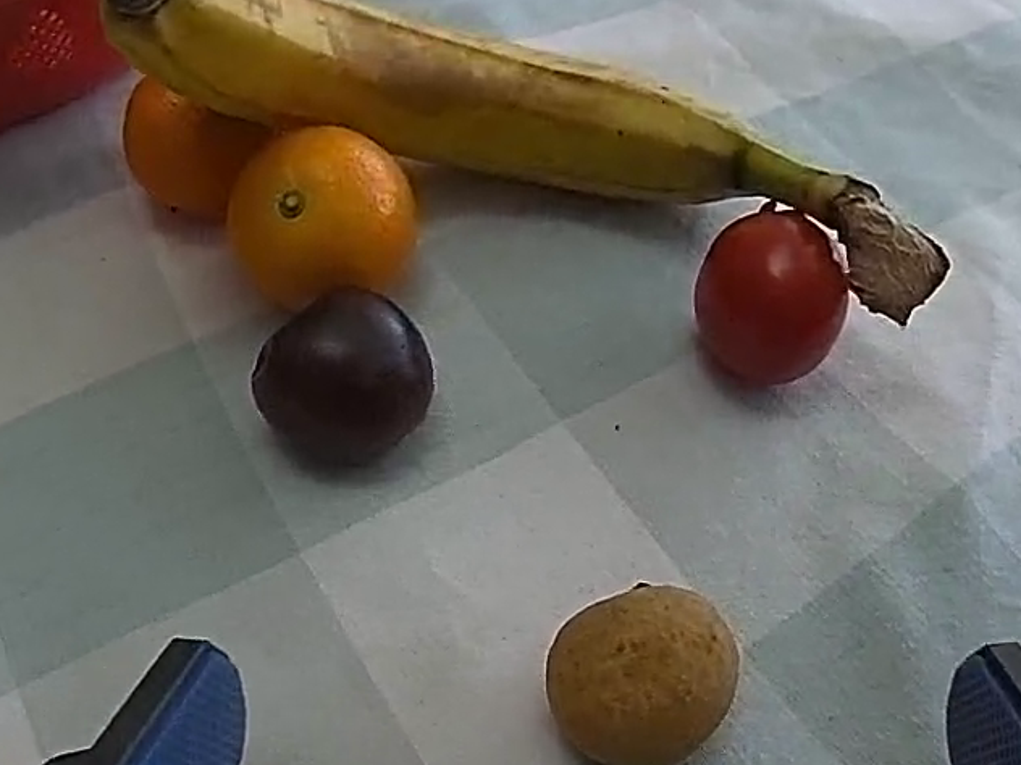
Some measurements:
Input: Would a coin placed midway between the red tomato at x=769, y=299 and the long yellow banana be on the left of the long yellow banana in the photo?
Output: no
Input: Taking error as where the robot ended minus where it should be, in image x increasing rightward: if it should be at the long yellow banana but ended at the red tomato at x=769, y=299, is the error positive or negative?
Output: positive
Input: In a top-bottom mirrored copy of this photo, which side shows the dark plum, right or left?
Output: left
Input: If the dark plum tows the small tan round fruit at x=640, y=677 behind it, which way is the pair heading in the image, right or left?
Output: left
